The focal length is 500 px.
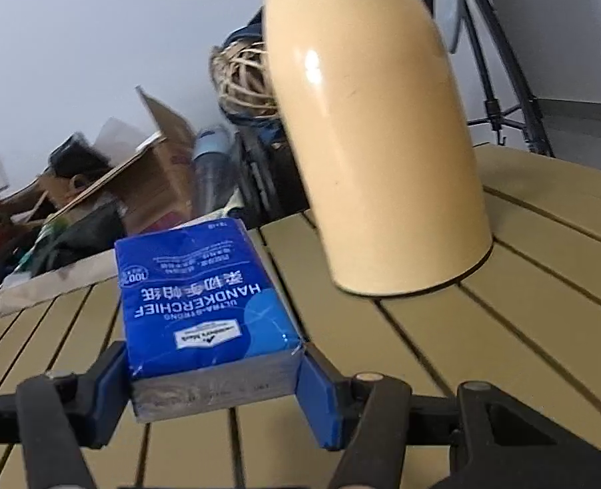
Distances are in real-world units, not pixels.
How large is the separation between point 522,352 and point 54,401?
253mm

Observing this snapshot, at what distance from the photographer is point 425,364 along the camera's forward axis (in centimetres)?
28.7

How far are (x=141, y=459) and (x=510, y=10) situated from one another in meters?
2.83

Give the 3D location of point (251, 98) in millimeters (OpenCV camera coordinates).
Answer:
(-98, -307, 1011)

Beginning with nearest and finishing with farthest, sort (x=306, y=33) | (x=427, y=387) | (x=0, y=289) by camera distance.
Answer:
(x=427, y=387)
(x=306, y=33)
(x=0, y=289)

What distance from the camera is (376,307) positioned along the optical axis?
1.192 feet

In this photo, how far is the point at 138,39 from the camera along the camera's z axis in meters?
1.07

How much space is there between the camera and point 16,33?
3.273ft

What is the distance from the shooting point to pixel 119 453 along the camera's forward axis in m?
0.28

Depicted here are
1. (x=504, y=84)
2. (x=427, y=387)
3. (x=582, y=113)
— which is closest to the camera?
(x=427, y=387)

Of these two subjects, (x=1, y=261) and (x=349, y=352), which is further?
(x=1, y=261)

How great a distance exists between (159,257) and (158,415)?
5.4 centimetres

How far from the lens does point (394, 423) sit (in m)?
0.08

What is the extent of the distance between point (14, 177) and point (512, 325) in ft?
3.93

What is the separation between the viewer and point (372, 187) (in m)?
0.34

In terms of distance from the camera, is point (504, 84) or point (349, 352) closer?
point (349, 352)

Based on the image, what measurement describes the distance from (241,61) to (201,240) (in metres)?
0.92

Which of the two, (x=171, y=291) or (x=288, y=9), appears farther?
(x=288, y=9)

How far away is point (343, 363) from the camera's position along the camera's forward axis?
31.1cm

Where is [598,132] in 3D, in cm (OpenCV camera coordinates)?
(158.5, -56.0, 221.0)

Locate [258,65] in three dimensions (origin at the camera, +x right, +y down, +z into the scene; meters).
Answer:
(-0.081, -0.376, 0.992)

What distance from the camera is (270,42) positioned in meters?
0.35

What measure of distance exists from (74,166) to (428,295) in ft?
2.81
